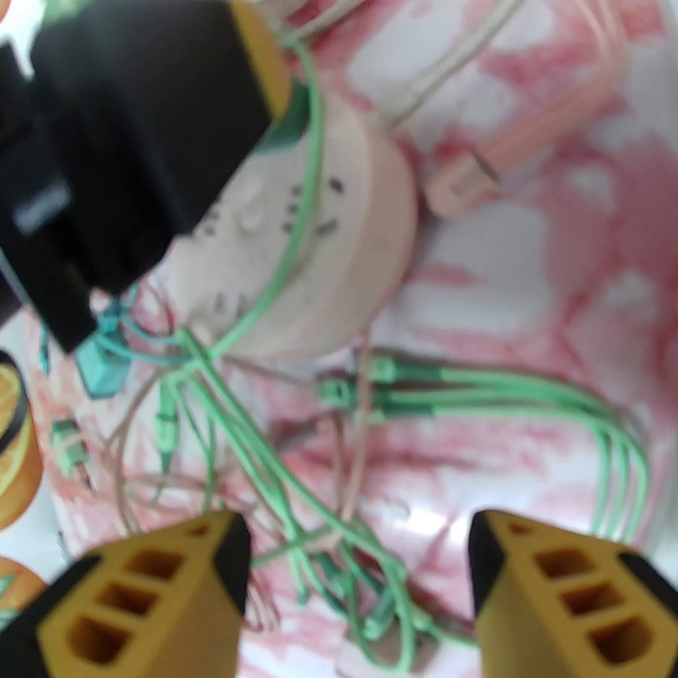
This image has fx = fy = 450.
Where does the pink socket at (359, 218) sit laterally compared with the fingertips (centimetres)? Leave out the unit. Use signs: + is left.
+0.2
tcp to the pink socket at (359, 218) along the approach axis, how far
[centimetres] Leave out the unit.
6.7
In image space from the wrist cam, does the gripper go up or down toward the pink socket at (359, 218)?
up
